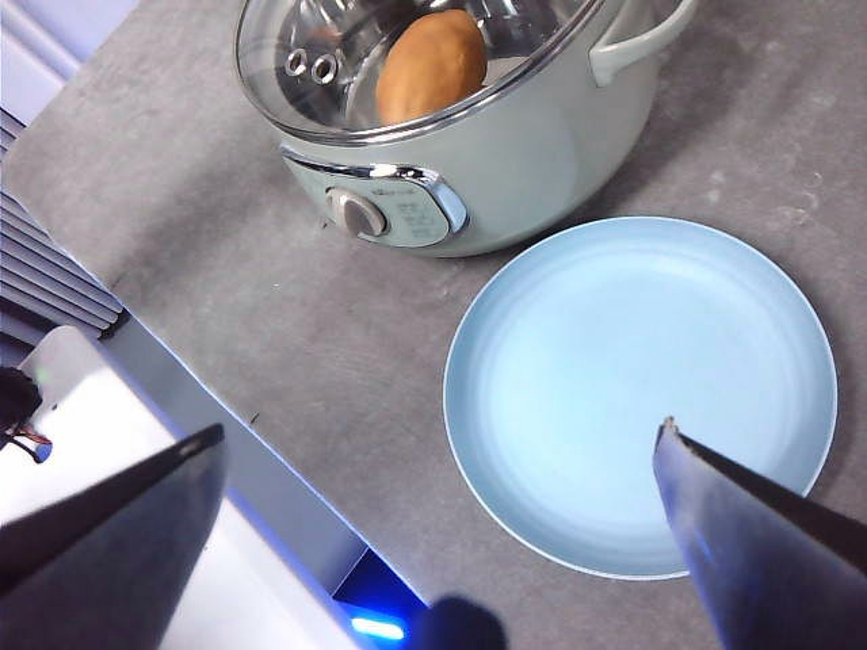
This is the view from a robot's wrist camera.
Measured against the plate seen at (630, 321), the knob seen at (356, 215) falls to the left in the image.
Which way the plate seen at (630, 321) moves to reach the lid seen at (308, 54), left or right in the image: left.
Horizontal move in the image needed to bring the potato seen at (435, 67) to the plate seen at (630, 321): right.
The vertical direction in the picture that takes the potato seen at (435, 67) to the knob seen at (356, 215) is down.
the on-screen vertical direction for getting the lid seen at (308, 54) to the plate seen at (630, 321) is down
